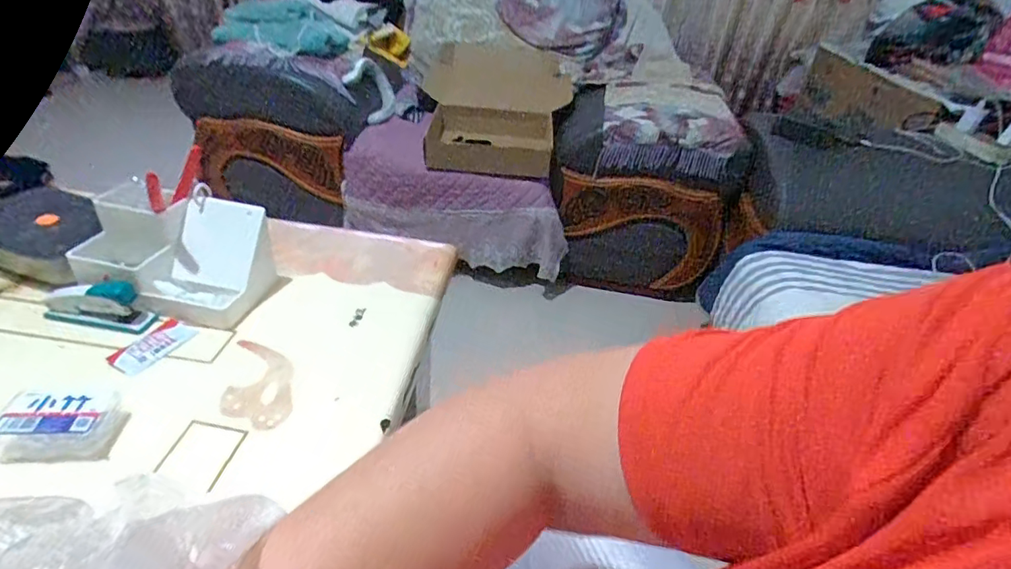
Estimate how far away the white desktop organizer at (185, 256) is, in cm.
62.2
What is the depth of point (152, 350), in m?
0.559
